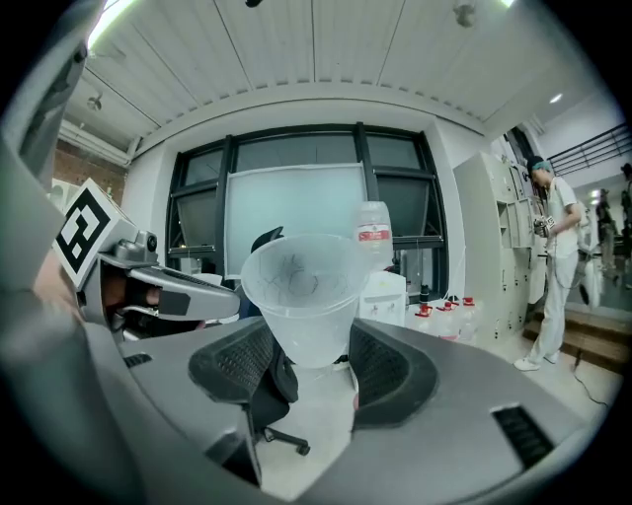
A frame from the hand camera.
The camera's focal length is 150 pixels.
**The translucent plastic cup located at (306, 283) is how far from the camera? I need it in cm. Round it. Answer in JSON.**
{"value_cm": 10}

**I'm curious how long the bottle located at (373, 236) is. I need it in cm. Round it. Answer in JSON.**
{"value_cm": 44}

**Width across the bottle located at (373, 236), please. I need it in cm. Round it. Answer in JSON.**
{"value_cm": 23}

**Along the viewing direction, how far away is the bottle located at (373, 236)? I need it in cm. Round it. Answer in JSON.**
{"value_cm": 87}

